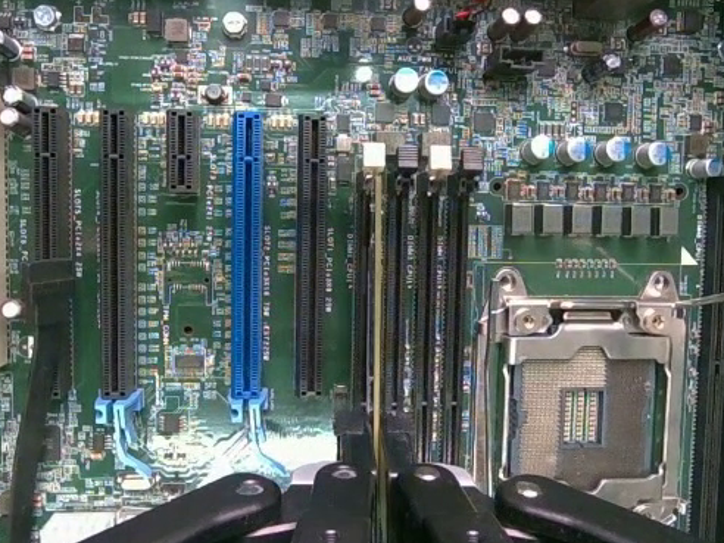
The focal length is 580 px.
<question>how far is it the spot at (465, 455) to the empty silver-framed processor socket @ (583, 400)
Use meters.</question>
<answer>0.045 m.</answer>
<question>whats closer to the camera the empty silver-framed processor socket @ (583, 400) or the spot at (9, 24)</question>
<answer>The spot at (9, 24).</answer>
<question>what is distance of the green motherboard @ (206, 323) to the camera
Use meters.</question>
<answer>0.189 m.</answer>
